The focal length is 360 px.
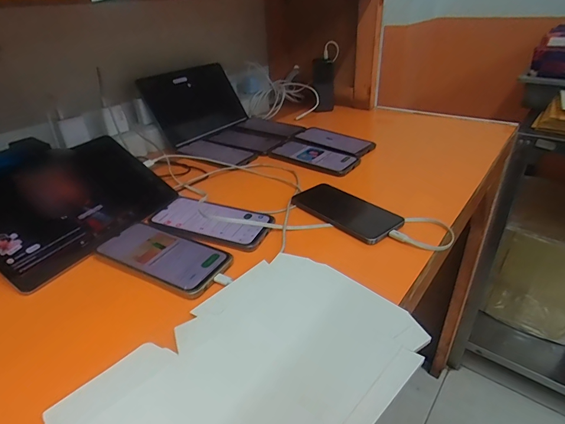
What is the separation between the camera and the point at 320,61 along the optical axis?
90.2cm

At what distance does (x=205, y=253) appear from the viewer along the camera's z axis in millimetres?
448

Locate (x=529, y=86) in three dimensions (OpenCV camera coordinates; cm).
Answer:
(57.8, -29.4, 84.3)

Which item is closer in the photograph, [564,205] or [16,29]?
[16,29]

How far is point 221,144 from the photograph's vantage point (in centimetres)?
76.3

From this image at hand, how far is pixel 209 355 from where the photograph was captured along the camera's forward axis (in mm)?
328

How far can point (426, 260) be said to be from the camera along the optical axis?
44.5cm

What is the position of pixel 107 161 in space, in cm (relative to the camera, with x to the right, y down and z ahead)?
(-26.8, -7.7, 55.1)

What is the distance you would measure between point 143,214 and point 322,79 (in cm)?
62.6

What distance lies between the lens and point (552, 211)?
116.9 centimetres

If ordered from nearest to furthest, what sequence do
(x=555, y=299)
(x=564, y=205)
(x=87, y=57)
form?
(x=87, y=57), (x=555, y=299), (x=564, y=205)

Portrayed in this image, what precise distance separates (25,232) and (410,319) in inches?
18.07

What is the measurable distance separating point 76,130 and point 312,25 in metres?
0.626

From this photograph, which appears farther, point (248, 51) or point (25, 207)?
point (248, 51)

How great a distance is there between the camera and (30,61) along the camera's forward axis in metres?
0.633

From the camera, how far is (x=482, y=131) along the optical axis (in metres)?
0.840

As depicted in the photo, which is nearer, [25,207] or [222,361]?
[222,361]

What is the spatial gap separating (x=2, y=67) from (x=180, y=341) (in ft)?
1.965

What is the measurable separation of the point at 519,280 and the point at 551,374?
1.094 feet

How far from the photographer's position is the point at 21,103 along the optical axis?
0.666 metres

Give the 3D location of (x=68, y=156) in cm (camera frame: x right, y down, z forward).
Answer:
(-31.2, -8.1, 52.3)

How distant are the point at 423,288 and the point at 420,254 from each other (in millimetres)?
51

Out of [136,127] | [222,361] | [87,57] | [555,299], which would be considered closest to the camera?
[222,361]
